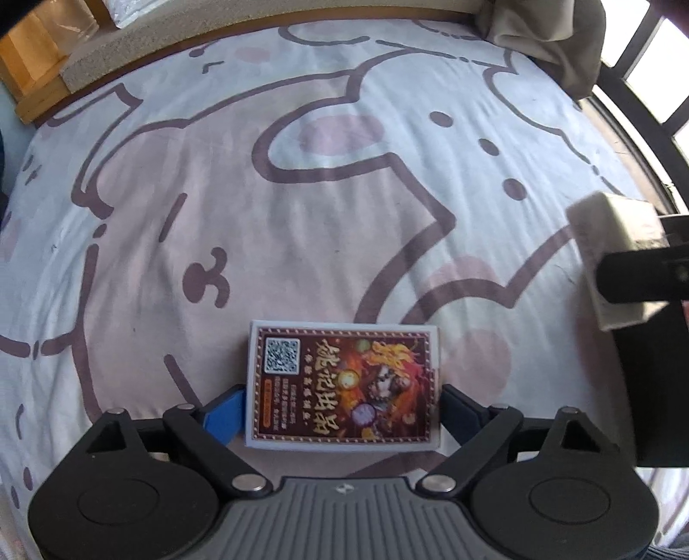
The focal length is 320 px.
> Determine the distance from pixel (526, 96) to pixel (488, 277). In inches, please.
10.2
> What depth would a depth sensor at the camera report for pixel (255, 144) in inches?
7.8
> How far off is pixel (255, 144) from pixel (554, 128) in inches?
11.8
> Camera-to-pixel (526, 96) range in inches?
10.2
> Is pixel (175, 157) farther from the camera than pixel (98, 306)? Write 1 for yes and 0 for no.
1
